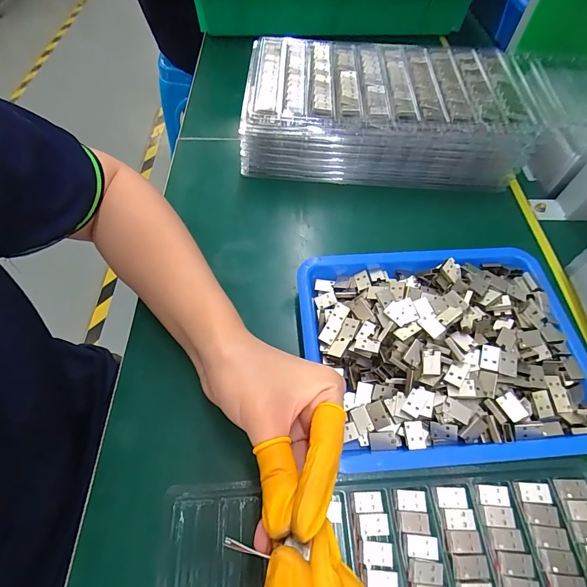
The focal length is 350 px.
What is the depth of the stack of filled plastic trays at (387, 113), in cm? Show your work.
Opposite edges: (241, 107), (539, 123)
Physical span ~ 33.9 cm
Span in the image = sqrt((539 - 241)**2 + (123 - 107)**2) = 298 px
Distance = focal length * physical span / span in the image = 350 * 33.9 / 298 = 39.8 cm
